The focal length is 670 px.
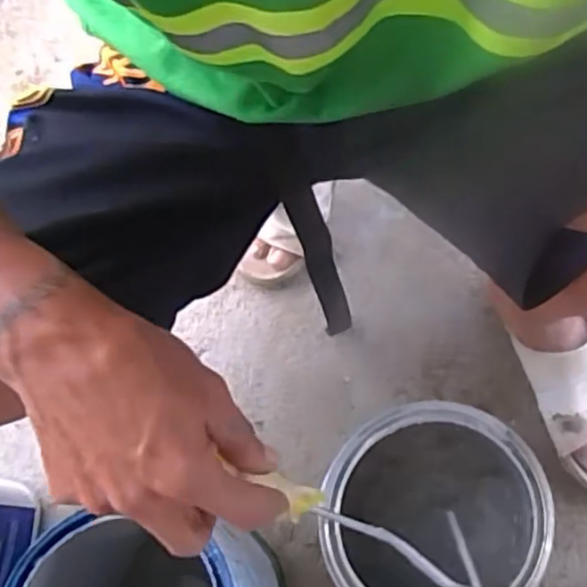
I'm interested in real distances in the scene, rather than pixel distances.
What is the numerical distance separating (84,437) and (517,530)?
43.1cm

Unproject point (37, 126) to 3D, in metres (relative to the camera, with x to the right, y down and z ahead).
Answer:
(-0.168, -0.110, 0.499)

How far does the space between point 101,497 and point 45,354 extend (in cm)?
6.6

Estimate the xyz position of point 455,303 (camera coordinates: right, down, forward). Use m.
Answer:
(0.180, 0.011, 0.719)

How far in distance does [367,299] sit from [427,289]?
68mm

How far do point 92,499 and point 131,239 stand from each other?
23.6 centimetres

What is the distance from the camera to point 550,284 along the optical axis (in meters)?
0.476

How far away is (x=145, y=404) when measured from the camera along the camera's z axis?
0.292 m

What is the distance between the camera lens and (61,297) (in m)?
0.292

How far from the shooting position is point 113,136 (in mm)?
506

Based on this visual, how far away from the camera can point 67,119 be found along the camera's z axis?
502 millimetres

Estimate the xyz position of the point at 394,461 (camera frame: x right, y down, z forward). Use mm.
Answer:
(97, 161, 619)

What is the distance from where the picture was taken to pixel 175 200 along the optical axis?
50.8cm

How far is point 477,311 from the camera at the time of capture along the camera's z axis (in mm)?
708

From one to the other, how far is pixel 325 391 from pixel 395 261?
16.9 centimetres

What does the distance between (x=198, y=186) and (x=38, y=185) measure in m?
0.103

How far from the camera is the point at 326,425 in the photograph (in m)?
0.686

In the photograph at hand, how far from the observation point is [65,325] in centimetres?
28.9
